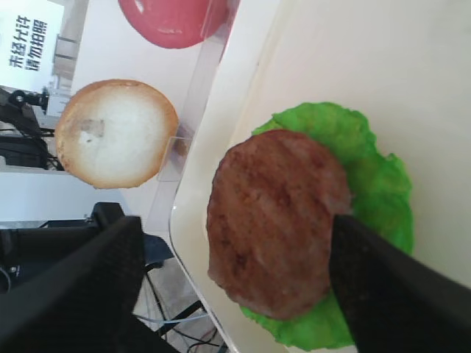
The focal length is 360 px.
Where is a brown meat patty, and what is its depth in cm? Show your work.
Location: (275, 266)
Endpoints: (251, 310), (297, 132)
Size in the image = √((297 - 251)² + (310 - 132)²) = 184 px
Actual size ≈ 8.2 cm
Distance = focal length · actual size / size in the image = 360 · 8.2 / 184 = 16.0 cm
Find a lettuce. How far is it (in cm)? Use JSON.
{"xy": [380, 185], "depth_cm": 14.8}
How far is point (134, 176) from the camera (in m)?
0.310
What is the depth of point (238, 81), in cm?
24.8
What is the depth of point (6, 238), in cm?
38.2
